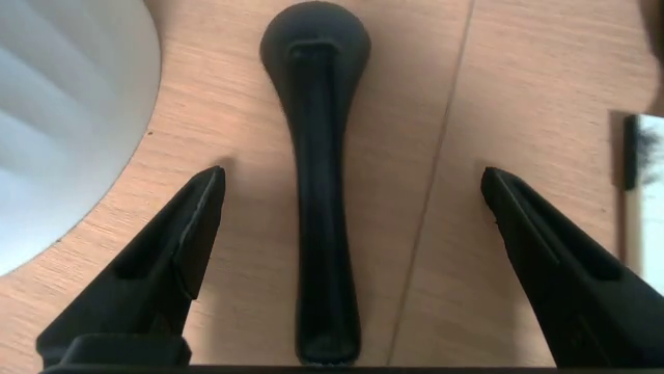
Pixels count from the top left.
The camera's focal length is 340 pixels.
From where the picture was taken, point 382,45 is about 148 mm away.
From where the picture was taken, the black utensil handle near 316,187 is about 122 mm away.
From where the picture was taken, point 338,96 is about 131 mm away.
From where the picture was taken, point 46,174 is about 116 mm away.
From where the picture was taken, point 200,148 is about 140 mm away.
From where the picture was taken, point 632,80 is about 138 mm away.
